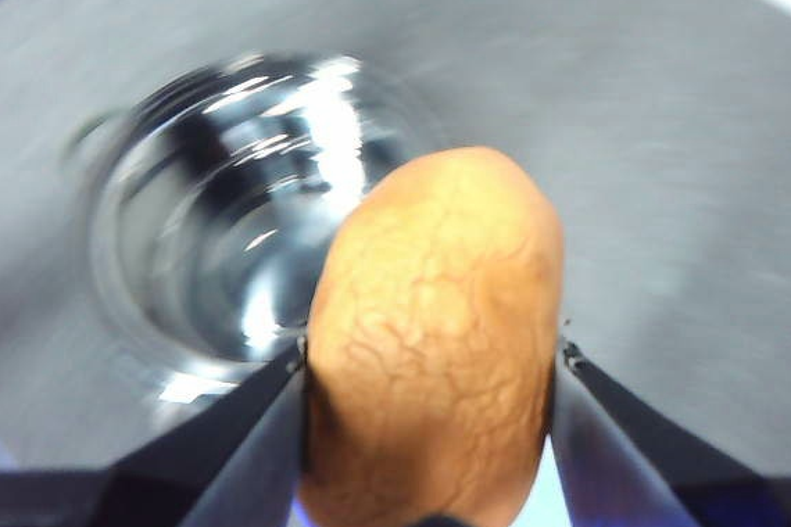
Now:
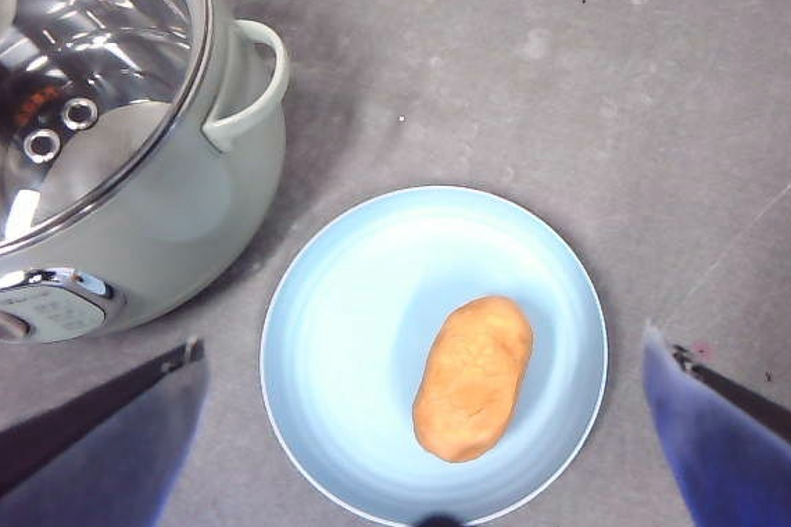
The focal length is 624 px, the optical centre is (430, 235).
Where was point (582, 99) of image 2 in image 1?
[691, 349]
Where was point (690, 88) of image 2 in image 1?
[784, 378]
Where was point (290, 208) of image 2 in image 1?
hidden
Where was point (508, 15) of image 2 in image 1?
[654, 242]
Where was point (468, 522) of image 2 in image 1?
out of view
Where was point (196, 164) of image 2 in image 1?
hidden
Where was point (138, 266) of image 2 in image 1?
hidden
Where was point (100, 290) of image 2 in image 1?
hidden
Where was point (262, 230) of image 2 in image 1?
hidden
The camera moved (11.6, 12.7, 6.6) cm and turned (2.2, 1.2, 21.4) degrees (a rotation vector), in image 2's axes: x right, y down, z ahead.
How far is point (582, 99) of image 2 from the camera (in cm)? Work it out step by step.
Same point in image 1: (691, 349)
Lens distortion: small
With the camera's turn undone = (691, 349) rotated by (-2.2, -1.2, -21.4) degrees = (705, 272)
Parallax in y = 272 − 99 = 173 px
Pixels from centre = 272 − 235 = 37 px
Depth = (focal length × move down − pixels from centre × move ahead) ÷ parallax = (624 × 12.7 − 37 × 6.6) ÷ 173 = (7924.8 − 244.2) ÷ 173 = 7680.6 ÷ 173 = 44.4 cm
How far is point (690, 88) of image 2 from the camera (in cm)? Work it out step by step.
Same point in image 1: (784, 378)
Lens distortion: small
With the camera's turn undone = (784, 378) rotated by (-2.2, -1.2, -21.4) degrees = (801, 265)
Parallax in y = 265 − 88 = 177 px
Pixels from centre = 265 − 235 = 30 px
Depth = (focal length × move down − pixels from centre × move ahead) ÷ parallax = (624 × 12.7 − 30 × 6.6) ÷ 177 = (7924.8 − 198) ÷ 177 = 7726.8 ÷ 177 = 43.7 cm
